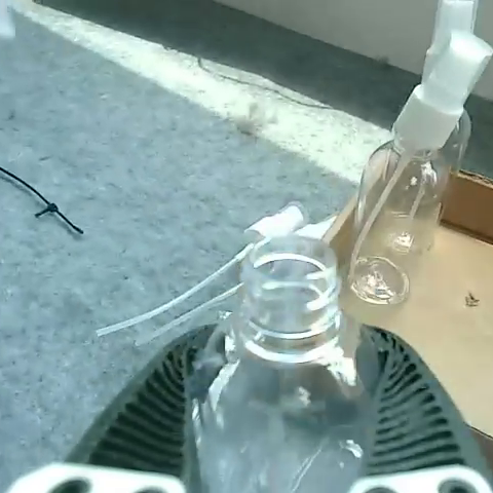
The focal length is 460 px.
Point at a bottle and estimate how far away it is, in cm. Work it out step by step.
Pixel: (279, 418)
Edges: (198, 364), (376, 364)
Span in pixels = 376 - 198 = 178 px
Physical span ≈ 4.1 cm
Distance from the camera = focal length × physical span / span in pixels = 460 × 4.1 / 178 = 10.6 cm
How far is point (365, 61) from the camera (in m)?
0.470
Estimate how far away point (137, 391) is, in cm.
9.2
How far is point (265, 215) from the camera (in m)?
0.316
